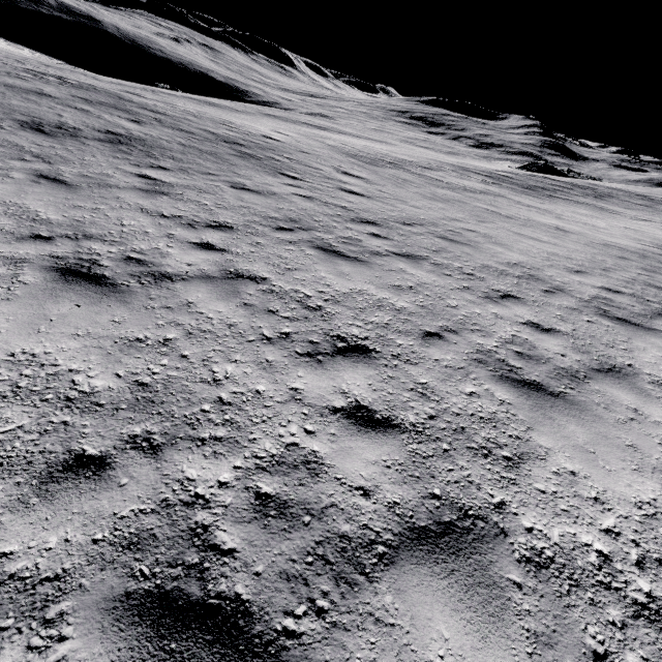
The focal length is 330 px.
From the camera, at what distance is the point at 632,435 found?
12.4 feet

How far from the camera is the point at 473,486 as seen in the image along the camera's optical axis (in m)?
2.87

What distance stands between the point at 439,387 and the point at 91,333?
3.82 m

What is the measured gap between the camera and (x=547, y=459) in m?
3.27

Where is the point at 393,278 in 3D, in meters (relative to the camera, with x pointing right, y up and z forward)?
(1.16, 0.97, 6.14)

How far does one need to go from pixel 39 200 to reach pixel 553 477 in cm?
843

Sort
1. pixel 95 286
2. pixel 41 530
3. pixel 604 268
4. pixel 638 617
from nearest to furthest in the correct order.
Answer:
pixel 41 530 < pixel 638 617 < pixel 95 286 < pixel 604 268

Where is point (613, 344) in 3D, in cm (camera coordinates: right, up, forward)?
(482, -24, 564)

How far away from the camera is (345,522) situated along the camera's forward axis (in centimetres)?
241

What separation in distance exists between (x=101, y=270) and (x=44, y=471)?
299 centimetres

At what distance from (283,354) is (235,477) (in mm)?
1546

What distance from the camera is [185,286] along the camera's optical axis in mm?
4539

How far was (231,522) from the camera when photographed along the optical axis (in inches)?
89.0

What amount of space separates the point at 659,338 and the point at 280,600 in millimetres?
7804

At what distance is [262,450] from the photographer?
2.75 m

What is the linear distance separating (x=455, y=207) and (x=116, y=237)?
475 inches

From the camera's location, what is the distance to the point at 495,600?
219cm

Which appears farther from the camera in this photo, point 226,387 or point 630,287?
point 630,287

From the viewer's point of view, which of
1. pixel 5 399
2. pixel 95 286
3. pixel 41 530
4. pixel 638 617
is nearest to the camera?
pixel 41 530

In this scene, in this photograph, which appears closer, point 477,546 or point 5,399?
point 477,546

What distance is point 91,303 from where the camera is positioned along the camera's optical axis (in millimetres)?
3824

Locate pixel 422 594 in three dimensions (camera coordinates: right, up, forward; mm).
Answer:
(593, -1706, 2145)
